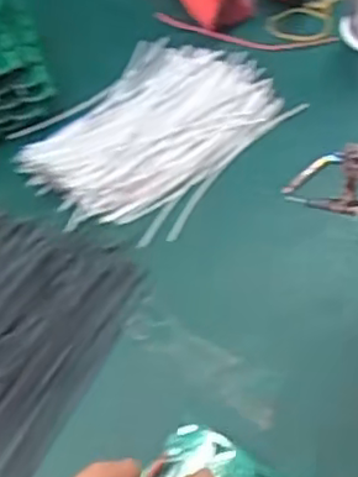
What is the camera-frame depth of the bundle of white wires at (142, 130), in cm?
48.4
